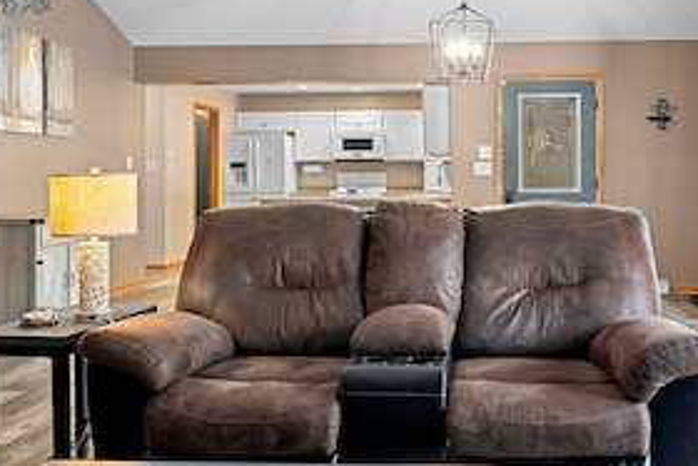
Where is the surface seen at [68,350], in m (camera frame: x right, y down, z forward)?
(-0.86, 0.36, 2.70)

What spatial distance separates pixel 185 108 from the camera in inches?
360

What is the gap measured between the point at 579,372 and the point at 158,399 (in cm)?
128

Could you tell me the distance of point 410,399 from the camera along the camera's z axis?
2351 mm

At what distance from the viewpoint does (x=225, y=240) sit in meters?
3.16

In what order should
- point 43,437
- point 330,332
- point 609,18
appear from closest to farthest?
point 330,332 < point 43,437 < point 609,18

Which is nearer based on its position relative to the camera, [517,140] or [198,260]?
[198,260]

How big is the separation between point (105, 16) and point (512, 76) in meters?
3.51

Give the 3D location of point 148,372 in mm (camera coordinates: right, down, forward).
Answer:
(-573, 401, 2509)

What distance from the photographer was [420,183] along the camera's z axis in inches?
389

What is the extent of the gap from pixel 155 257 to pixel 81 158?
94.4 inches

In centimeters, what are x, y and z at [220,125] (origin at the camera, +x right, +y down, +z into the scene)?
(-149, -129, 994)

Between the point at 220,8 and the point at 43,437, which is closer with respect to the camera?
the point at 43,437

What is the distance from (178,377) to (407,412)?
0.72 metres

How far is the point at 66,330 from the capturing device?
9.07 ft

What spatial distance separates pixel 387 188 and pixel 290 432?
24.8 feet

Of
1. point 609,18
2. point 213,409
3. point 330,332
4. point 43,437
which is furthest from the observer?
point 609,18

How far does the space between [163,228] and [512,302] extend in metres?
6.55

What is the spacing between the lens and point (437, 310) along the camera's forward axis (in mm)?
2817

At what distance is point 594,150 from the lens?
279 inches

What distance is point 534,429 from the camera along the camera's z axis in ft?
7.35

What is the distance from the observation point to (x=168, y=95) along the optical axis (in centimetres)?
880

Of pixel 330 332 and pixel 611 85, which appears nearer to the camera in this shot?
pixel 330 332
